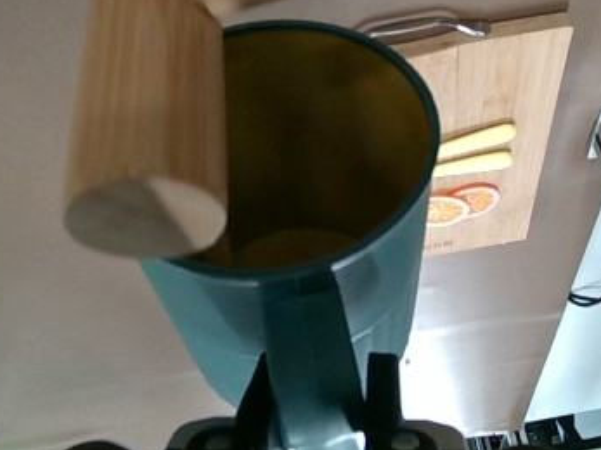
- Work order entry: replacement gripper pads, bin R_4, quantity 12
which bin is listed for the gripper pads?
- The gripper pads are listed in bin R_4.
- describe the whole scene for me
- A dark green mug-like container with a handle sits in front of the black gripper fingers, and a light wooden cylinder is up close at the upper left. Behind them a wooden board lies on a plain greyish surface, with two yellow-handled items and two orange citrus-slice pieces on it. At the lower right there's a pale panel and some dark clutter.
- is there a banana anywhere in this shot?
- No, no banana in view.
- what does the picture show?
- A wrist-camera view of a gripper at the handle of a green mug, with a wooden cylinder beside it and a wooden board behind.
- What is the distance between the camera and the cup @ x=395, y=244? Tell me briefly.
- Somewhere near 139 millimetres.
